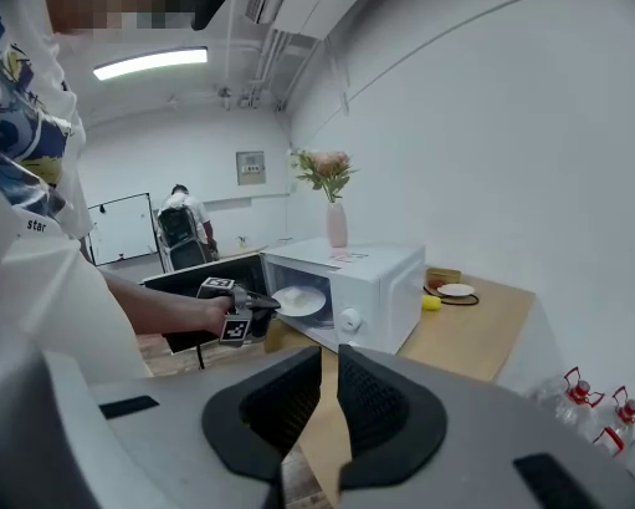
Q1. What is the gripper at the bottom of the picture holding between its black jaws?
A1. The black jaws are empty and aren't holding anything.

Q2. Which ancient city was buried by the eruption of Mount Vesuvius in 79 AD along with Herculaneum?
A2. Pompeii

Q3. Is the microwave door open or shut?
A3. The microwave door is open.

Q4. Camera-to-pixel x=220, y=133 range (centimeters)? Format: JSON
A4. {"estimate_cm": 249.4}

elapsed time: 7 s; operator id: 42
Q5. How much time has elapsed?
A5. The elapsed time is 7 seconds.

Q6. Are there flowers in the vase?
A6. Yes, there are.

